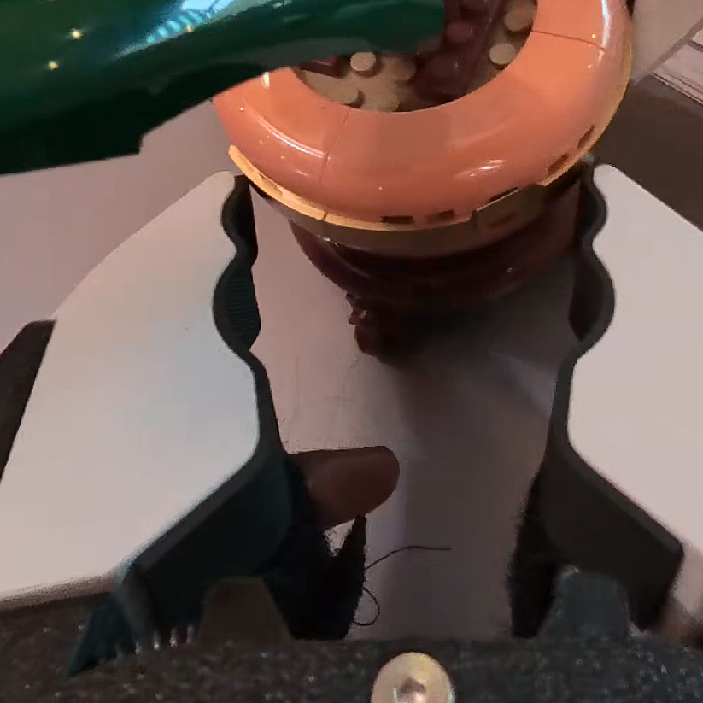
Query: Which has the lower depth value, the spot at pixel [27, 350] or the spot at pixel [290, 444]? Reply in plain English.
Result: Going with the spot at pixel [27, 350].
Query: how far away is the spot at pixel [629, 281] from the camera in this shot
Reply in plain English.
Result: It's roughly 3.6 inches from the lens.
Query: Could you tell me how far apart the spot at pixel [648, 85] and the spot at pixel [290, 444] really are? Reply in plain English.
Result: Around 5.4 inches, point to point.
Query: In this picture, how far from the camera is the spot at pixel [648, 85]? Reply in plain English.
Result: 7.1 inches from the camera.
